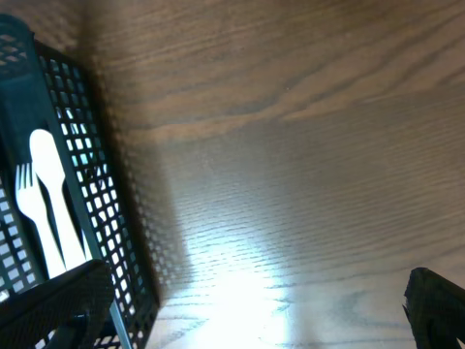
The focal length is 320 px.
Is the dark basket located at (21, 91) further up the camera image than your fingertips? Yes.
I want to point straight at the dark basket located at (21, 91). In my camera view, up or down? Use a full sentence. To point right at the dark basket located at (21, 91), the image-frame shift for the gripper is up.
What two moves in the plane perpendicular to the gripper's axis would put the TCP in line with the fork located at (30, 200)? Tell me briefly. Move the gripper 220 mm left and 78 mm down.
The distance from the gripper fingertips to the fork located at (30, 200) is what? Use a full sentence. The straight-line distance between the gripper tips and the fork located at (30, 200) is 301 mm.
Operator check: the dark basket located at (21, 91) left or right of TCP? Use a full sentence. The side of the gripper that the dark basket located at (21, 91) is on is the left.
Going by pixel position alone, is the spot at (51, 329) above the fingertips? No.
